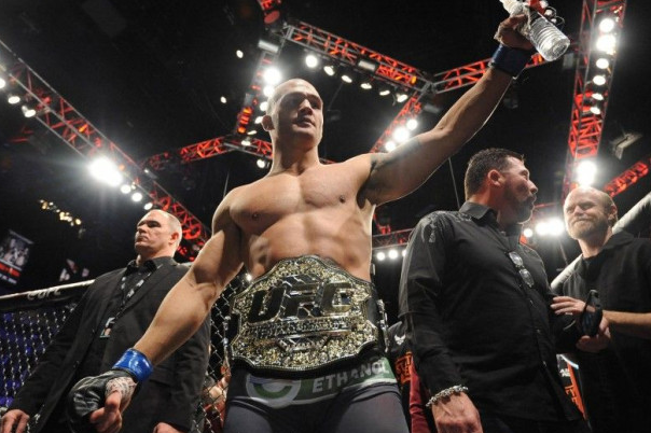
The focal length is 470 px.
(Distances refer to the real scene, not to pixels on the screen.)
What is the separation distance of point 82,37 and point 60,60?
39.0 inches

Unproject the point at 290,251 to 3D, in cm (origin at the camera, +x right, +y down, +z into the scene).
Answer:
(-11, 11, 154)

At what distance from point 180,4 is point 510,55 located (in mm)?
14406

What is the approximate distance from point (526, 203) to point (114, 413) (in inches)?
74.6

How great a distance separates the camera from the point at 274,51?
8890mm

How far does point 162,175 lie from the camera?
1181cm

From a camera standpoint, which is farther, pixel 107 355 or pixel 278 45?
pixel 278 45

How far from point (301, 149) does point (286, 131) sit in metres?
0.11

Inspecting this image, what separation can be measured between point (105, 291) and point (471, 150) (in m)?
12.1

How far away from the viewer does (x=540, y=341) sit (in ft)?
5.29

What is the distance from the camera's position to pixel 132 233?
1655 centimetres

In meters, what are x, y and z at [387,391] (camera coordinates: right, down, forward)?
(0.16, 0.46, 1.25)

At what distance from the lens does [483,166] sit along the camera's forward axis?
2292 mm

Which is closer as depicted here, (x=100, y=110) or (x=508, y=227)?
(x=508, y=227)

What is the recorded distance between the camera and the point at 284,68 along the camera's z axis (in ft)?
31.6

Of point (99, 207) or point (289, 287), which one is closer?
point (289, 287)

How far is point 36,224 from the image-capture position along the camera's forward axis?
17702 mm

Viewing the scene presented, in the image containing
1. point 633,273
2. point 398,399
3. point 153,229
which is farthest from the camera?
point 153,229

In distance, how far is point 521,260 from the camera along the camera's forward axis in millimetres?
1922

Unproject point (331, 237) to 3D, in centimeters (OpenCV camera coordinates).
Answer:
(2, 7, 156)

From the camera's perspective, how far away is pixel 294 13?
1233cm

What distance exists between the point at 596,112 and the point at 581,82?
0.61 m

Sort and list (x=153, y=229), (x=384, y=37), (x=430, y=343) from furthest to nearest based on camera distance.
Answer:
(x=384, y=37), (x=153, y=229), (x=430, y=343)
